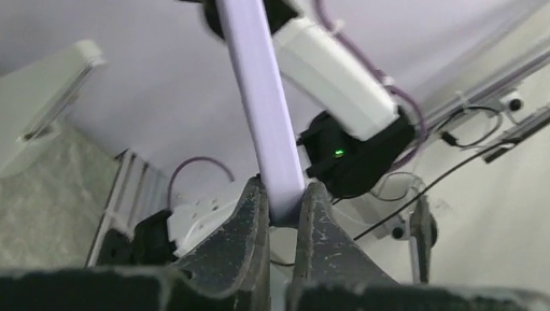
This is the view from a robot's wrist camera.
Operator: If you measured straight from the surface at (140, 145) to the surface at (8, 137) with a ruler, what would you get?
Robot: 29 centimeters
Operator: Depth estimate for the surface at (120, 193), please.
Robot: 79 centimeters
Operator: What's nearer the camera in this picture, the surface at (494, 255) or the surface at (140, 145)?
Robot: the surface at (140, 145)
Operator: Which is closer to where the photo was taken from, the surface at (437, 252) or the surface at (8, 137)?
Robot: the surface at (8, 137)
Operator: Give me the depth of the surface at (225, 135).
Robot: 86 centimeters
